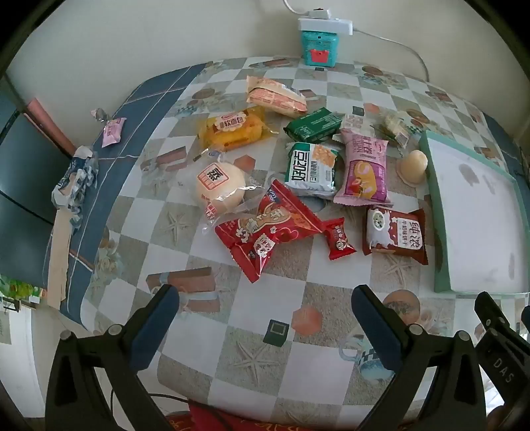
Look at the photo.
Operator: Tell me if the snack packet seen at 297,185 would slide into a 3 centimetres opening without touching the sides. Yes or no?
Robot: No
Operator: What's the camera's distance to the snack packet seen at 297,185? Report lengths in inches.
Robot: 8.4
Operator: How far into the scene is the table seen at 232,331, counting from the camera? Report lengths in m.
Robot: 0.190
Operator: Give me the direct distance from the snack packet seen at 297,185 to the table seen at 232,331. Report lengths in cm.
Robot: 16.9
